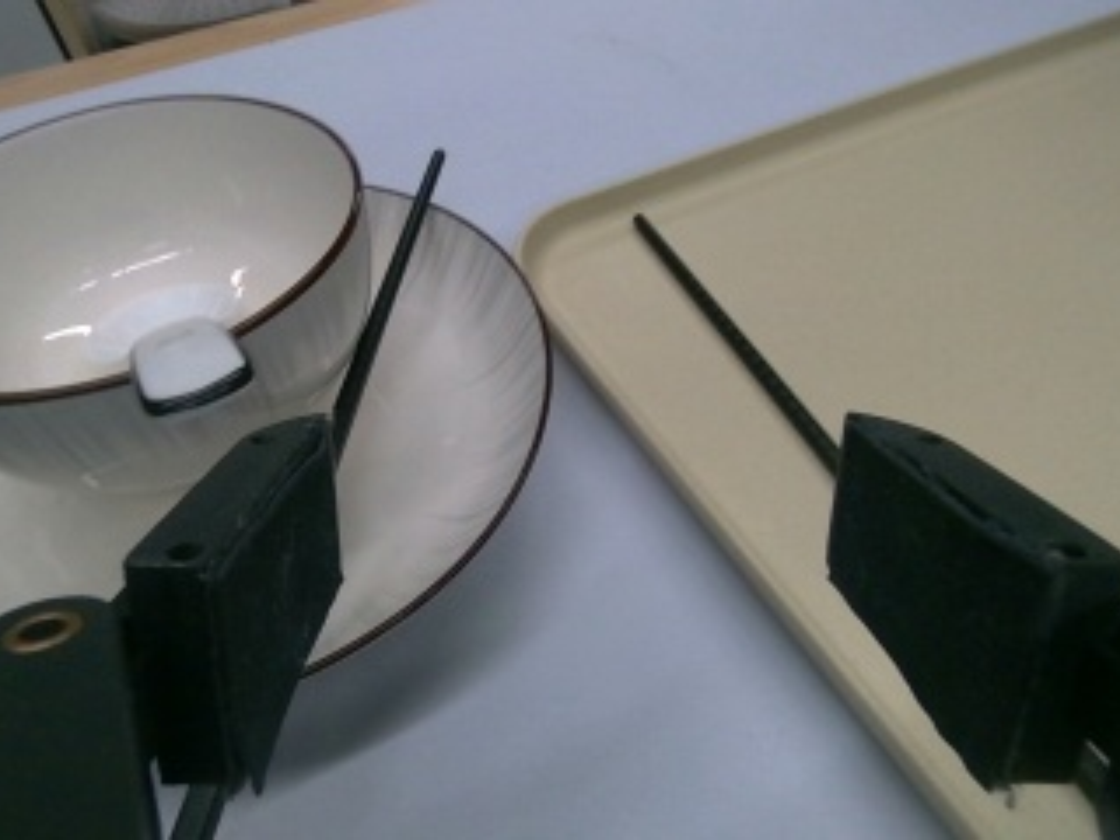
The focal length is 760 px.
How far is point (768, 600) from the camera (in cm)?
17.4
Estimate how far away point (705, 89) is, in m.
0.339
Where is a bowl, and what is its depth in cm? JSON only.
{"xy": [96, 264], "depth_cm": 21.1}
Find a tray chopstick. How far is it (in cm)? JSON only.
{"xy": [729, 330], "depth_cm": 23.4}
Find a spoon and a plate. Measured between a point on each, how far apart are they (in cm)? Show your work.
Spoon: at (190, 365), depth ≈ 11.9 cm
Plate: at (456, 372), depth ≈ 22.2 cm
Gap in the image plane ≈ 3.6 cm
Depth gap = 22.2 - 11.9 = 10.3 cm
Straight-line distance = sqrt(gap in the image plane^2 + depth gap^2) = sqrt(3.6^2 + 10.3^2) = 10.9 cm
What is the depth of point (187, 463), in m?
0.163
